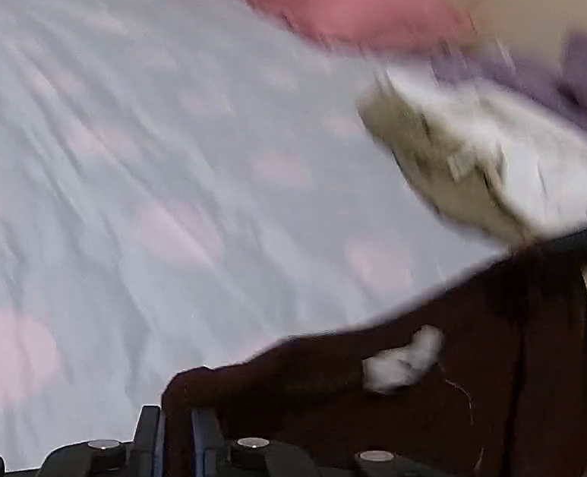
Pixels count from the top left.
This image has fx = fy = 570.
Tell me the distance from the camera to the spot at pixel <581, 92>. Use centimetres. Looks like 96.4 centimeters.
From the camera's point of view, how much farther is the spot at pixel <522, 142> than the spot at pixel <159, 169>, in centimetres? My estimate is 19.0 centimeters.
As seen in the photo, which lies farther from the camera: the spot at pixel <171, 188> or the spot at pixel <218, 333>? The spot at pixel <171, 188> is the more distant one.
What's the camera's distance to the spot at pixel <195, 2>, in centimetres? Around 111.1 centimeters.
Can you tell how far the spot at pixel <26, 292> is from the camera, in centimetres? The spot at pixel <26, 292> sits about 34.4 centimeters away.
